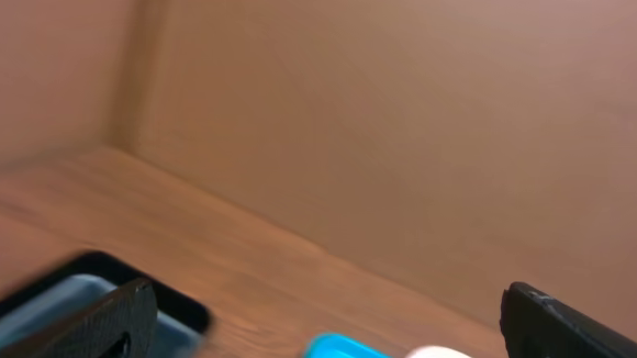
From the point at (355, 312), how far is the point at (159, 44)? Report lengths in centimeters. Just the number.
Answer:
60.0
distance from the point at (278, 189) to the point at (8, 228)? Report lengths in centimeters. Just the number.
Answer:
39.7
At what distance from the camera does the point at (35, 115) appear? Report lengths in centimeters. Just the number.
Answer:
58.6
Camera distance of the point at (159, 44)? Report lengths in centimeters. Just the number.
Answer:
67.8
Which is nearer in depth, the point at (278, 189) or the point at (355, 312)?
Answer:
point at (355, 312)
